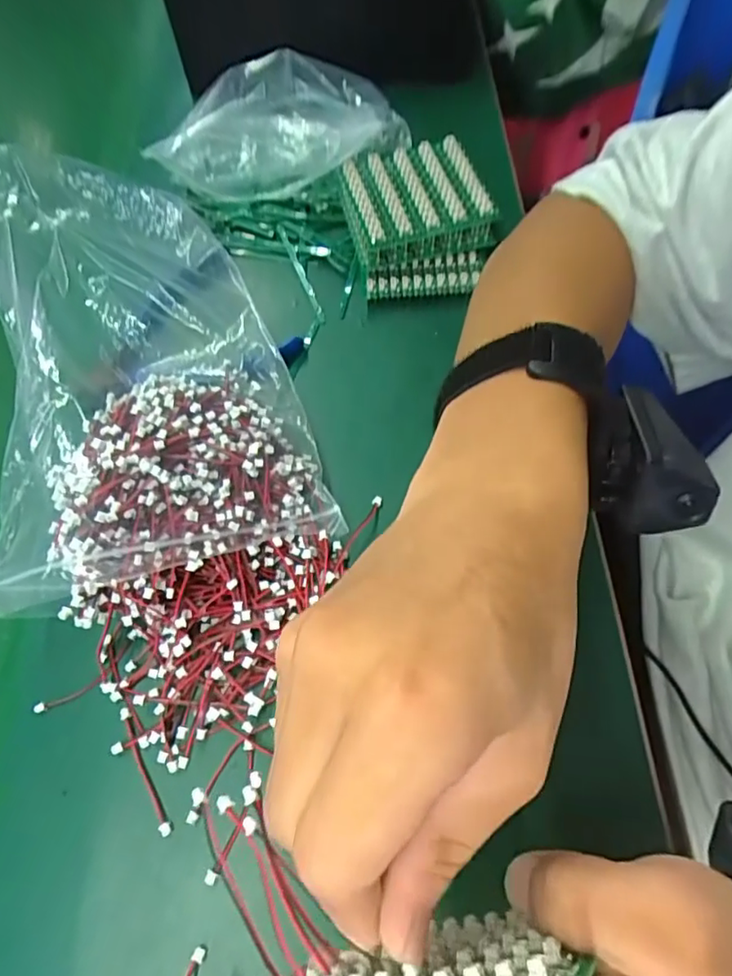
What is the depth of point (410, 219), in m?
0.368
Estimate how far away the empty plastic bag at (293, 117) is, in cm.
40.8
